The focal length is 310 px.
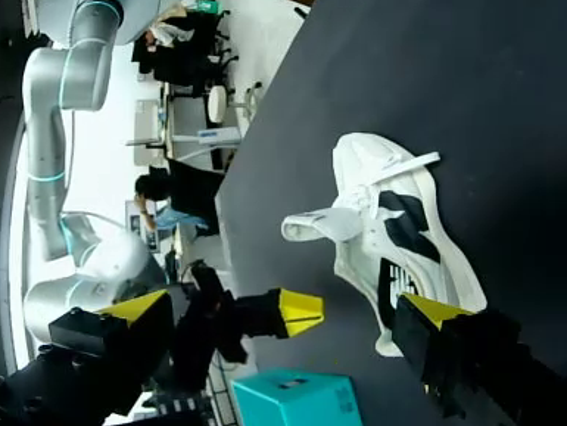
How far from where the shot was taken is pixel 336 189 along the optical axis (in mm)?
508

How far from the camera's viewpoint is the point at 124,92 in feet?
12.118

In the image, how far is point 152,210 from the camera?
3.179 meters

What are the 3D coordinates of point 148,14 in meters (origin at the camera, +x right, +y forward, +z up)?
(-0.344, 0.609, 0.488)

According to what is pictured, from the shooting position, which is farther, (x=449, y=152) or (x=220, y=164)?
(x=220, y=164)

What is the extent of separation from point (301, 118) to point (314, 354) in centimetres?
49.1

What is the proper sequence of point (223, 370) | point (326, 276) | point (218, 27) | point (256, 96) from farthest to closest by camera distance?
point (218, 27), point (223, 370), point (256, 96), point (326, 276)

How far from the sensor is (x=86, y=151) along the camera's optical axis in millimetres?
3206

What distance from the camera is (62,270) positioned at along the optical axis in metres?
2.697

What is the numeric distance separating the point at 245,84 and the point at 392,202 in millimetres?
3060

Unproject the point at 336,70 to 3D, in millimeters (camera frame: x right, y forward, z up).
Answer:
(88, 471, 234)

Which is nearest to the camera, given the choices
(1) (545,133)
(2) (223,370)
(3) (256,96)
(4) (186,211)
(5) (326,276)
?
(1) (545,133)

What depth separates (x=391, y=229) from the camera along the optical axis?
0.296 m

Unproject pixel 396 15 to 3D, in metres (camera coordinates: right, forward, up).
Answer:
(0.153, 0.335, 0.260)

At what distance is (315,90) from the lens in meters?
0.533

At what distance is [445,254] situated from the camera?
0.965ft

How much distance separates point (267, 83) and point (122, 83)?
8.365 feet

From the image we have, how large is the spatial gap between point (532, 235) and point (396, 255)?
0.458 feet

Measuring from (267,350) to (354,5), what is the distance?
88.6cm

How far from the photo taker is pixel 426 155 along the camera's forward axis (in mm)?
317

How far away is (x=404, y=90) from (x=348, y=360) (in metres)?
0.451

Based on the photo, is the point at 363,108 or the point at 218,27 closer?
the point at 363,108

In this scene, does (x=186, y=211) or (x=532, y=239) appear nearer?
(x=532, y=239)
